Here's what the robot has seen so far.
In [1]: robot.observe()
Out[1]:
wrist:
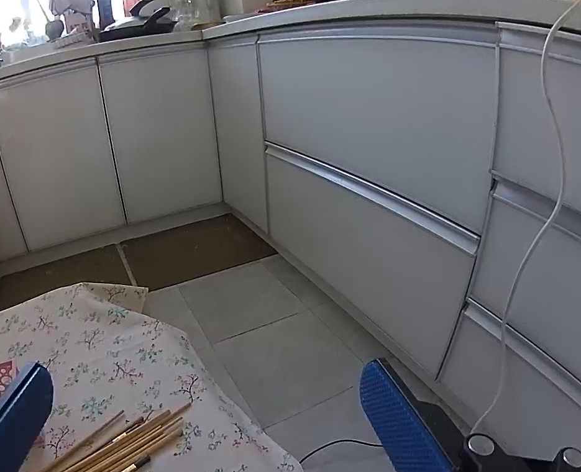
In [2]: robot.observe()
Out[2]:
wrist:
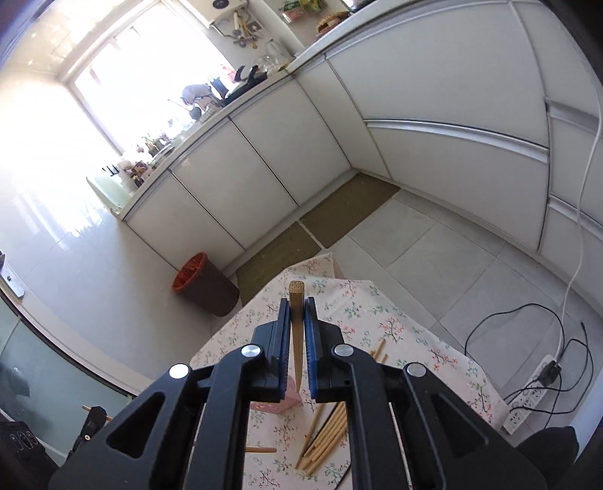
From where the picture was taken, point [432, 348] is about 32.5 cm away.
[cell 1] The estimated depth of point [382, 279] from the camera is 82.1 cm.
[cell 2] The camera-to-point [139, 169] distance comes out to 136.0 cm.
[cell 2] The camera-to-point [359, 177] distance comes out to 133.8 cm.
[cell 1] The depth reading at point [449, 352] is 67.4 cm.
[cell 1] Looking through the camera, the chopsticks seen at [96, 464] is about 35.5 cm away.
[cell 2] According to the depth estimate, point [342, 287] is 53.3 cm from the camera.
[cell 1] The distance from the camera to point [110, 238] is 136.9 cm.
